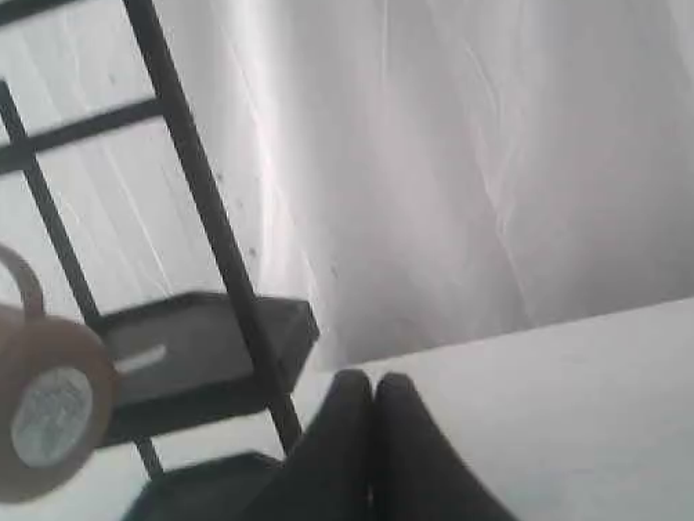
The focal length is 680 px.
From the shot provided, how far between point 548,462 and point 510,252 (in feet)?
1.070

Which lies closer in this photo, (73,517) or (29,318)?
(29,318)

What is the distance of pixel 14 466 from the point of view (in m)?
0.312

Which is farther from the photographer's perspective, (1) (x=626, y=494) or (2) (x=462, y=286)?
(2) (x=462, y=286)

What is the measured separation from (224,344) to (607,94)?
0.520 meters

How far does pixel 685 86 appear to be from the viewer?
0.719 m

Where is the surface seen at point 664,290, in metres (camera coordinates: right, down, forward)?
(0.367, 0.035, 0.782)

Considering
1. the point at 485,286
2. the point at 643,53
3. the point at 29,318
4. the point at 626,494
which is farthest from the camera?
the point at 485,286

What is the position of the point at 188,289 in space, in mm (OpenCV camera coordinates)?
(-210, 38, 915)

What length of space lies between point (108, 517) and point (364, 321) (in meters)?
0.356

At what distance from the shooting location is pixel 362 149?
0.798 meters

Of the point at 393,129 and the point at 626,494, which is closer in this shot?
the point at 626,494

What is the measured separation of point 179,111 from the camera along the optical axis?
1.085 ft

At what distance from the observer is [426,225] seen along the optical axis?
811mm

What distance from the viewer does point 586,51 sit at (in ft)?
2.390

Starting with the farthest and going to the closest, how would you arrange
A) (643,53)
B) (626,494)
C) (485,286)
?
(485,286), (643,53), (626,494)

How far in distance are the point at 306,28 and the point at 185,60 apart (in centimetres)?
15.7

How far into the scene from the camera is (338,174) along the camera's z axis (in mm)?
816

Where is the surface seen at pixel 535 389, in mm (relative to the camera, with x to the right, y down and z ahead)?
(175, 119, 631)

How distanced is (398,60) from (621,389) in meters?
0.420

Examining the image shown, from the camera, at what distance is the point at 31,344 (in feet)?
1.063

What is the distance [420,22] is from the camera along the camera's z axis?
74.8 cm

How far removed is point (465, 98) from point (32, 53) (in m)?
0.533
